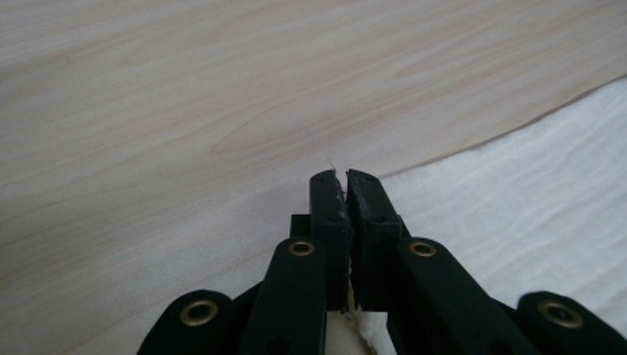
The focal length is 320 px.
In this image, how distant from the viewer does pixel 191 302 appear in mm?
60

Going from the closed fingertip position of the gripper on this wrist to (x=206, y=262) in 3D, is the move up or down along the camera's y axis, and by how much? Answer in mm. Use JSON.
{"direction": "down", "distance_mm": 24}

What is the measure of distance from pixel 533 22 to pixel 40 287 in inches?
11.05

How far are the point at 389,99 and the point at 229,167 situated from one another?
0.279 ft

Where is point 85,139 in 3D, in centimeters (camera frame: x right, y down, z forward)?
(-10.0, -1.7, 14.0)

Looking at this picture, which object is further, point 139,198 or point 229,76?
point 229,76

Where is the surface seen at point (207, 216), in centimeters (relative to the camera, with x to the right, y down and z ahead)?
(-4.2, 1.5, 12.7)

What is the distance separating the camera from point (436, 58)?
6.96 inches

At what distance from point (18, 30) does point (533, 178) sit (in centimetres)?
26.5

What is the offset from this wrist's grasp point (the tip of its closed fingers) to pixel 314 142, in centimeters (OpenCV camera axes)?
(-0.9, -2.3, 3.3)

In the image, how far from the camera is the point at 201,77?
160 millimetres

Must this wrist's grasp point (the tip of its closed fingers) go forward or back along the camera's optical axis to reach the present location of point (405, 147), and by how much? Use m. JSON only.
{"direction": "forward", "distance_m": 0.035}

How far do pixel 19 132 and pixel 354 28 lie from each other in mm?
171

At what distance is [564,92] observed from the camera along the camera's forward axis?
17.1 centimetres

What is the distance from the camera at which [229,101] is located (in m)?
0.154

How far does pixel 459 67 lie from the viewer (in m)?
0.175

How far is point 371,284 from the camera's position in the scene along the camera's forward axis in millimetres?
79

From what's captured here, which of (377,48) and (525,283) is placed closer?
(525,283)

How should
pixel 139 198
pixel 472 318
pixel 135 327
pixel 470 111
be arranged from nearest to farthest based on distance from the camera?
pixel 472 318
pixel 135 327
pixel 139 198
pixel 470 111

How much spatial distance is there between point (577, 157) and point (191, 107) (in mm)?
185

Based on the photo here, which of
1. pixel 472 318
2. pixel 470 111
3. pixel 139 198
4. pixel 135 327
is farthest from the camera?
pixel 470 111

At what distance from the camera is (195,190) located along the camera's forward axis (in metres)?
0.132

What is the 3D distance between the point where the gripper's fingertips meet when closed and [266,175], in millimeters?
39

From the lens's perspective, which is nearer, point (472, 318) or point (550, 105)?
point (472, 318)

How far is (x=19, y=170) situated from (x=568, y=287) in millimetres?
224

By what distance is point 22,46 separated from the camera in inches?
6.35

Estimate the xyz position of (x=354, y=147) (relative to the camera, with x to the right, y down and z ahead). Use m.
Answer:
(0.018, -0.014, 0.147)
